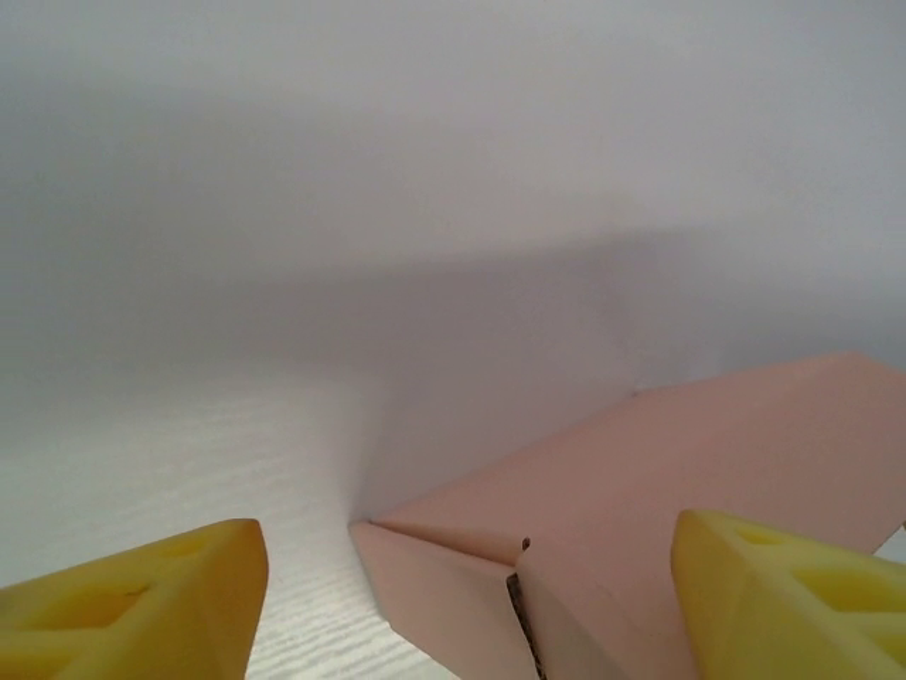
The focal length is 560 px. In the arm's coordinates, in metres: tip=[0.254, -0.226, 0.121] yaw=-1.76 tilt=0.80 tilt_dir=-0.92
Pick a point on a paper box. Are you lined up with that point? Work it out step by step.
Paper box: pixel (532, 560)
Spot straight below the gripper: (276, 474)
Gap right in the image ≈ 0.020 m
Gap up in the image ≈ -0.006 m
Image right, in the arm's axes = (cos(yaw), sin(yaw)) = (cos(-1.76), sin(-1.76)) = (-0.188, -0.982)
Image up, in the arm's axes = (-sin(yaw), cos(yaw)) = (0.982, -0.188)
Move = gap right × image right + gap up × image up = 0.020 × (-0.188, -0.982) + (-0.006) × (0.982, -0.188) = (-0.010, -0.019) m
New position = tip + move = (0.254, -0.226) + (-0.010, -0.019) = (0.244, -0.245) m
Distance to move = √((-0.010)² + (-0.019)²) = 0.021 m
Lined up (within 0.02 m)? 0.021 ≥ 0.02, so no
